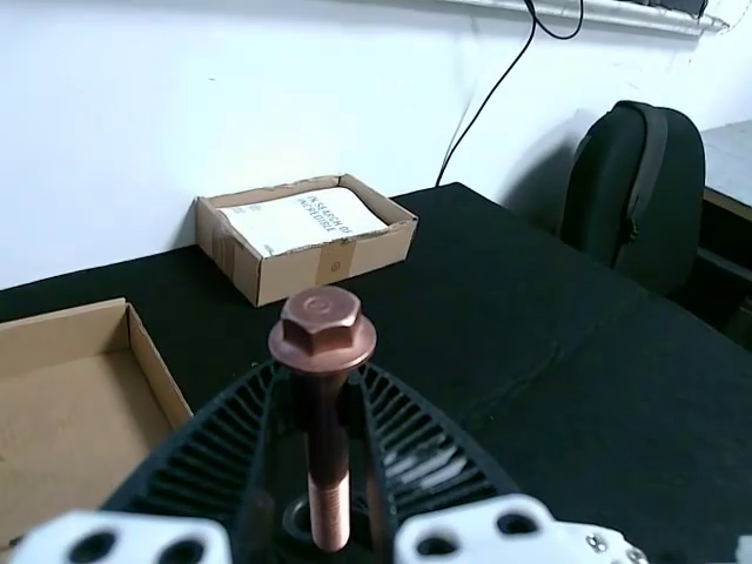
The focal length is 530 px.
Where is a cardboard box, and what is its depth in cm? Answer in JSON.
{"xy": [270, 279], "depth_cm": 43.8}
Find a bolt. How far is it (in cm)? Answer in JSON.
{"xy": [322, 337], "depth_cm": 10.6}
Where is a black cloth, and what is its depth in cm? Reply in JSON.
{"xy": [606, 398], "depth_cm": 46.0}
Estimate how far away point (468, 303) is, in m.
0.534
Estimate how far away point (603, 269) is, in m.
0.657
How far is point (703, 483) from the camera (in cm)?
40.4
